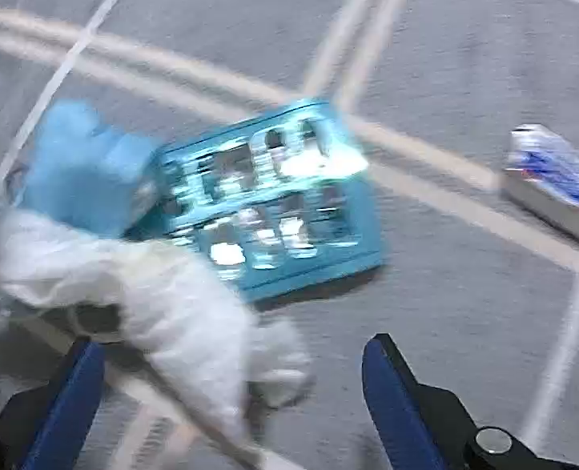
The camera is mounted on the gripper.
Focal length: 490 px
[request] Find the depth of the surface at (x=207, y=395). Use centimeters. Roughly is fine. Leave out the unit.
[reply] 14
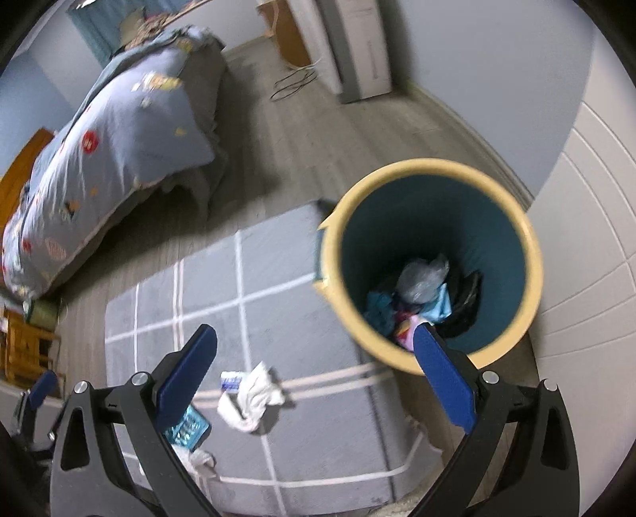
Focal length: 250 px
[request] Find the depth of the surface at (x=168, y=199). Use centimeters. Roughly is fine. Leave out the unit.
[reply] 87
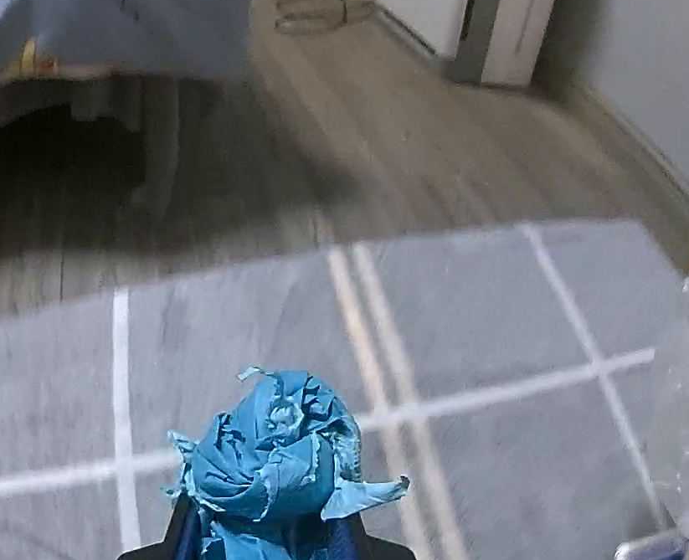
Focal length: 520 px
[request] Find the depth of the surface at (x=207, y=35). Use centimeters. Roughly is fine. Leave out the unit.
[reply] 51
